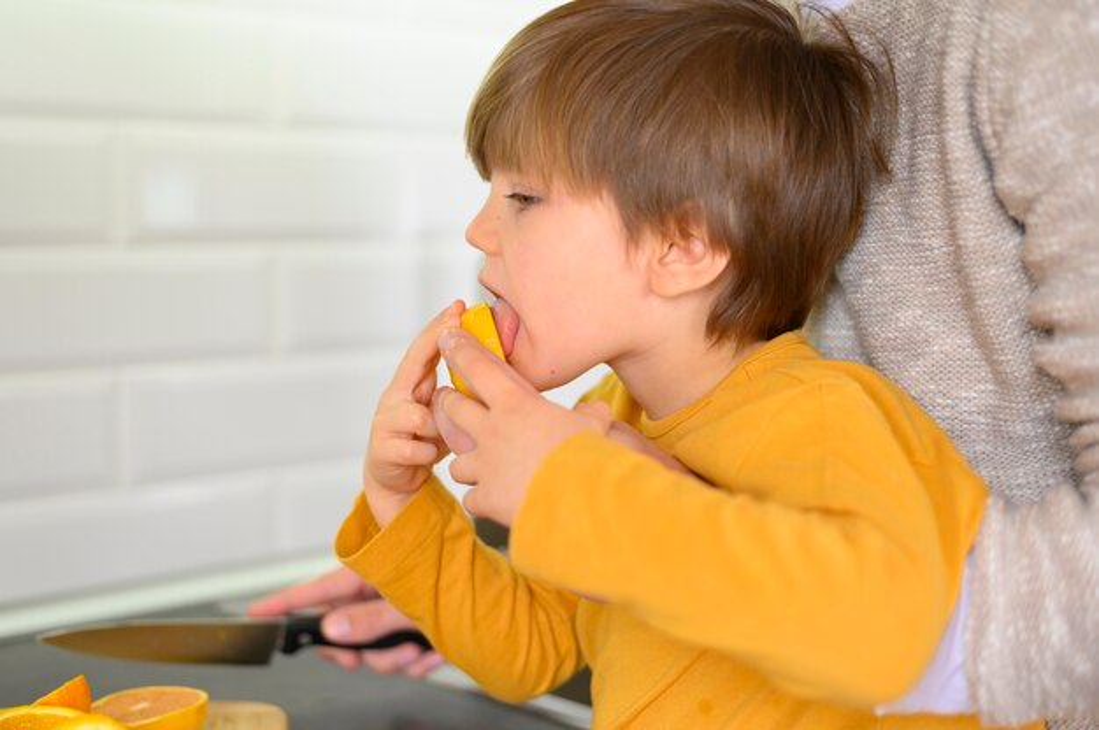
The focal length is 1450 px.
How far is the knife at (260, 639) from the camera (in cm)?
117.2
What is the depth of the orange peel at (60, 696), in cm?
95.2
